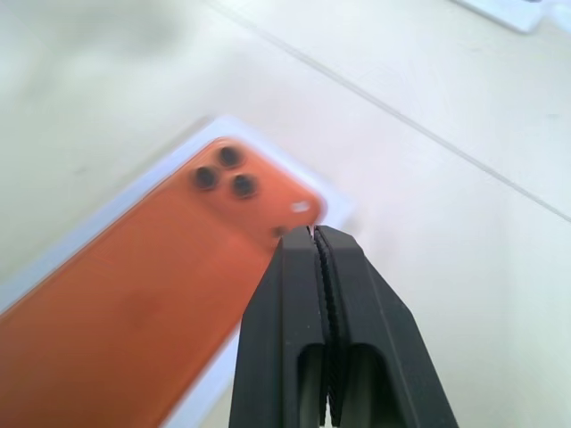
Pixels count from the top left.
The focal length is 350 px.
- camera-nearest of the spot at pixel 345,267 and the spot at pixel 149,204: the spot at pixel 345,267
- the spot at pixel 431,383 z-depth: 2.2 inches
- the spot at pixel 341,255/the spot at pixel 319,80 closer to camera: the spot at pixel 341,255
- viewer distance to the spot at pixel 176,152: 7.6 inches
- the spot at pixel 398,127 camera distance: 9.8 inches
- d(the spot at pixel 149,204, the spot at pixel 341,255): 5.0 inches
